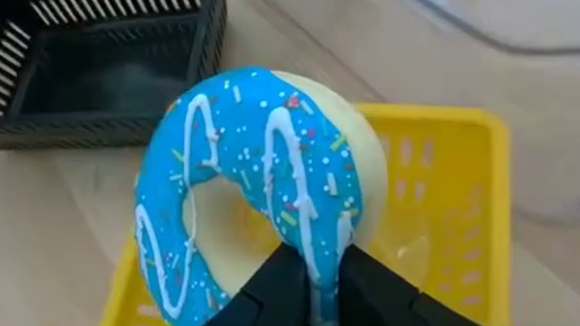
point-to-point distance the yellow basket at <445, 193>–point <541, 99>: 0.079 metres
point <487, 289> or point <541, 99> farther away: Point <541, 99>
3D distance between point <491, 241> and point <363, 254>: 0.044 metres
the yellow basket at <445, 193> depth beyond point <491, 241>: 0.028 metres
